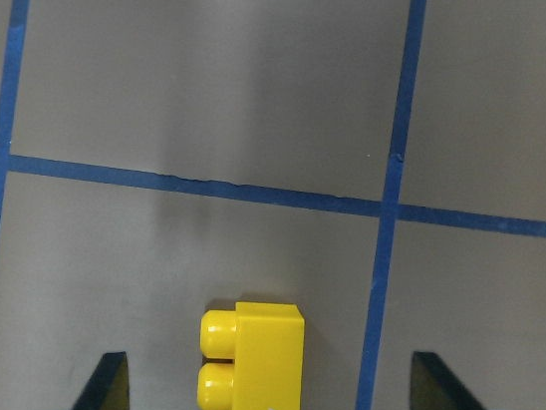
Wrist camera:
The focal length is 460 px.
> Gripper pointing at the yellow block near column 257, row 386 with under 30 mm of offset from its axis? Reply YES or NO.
NO.
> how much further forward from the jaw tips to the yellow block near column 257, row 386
Looking down the gripper's axis, the fingertips are behind the yellow block near column 257, row 386 by 88 mm.
